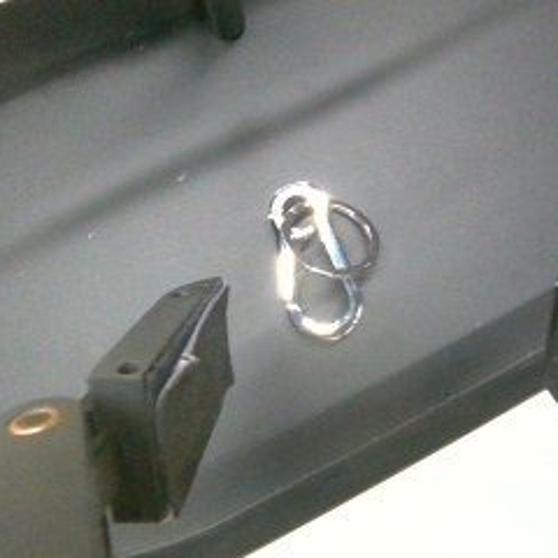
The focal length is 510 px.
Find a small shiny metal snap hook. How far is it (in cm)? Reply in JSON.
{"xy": [301, 203], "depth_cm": 16.2}
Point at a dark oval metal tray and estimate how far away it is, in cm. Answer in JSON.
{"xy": [547, 136], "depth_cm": 17.4}
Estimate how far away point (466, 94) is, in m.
0.17
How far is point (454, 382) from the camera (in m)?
0.16
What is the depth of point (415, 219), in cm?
16.6
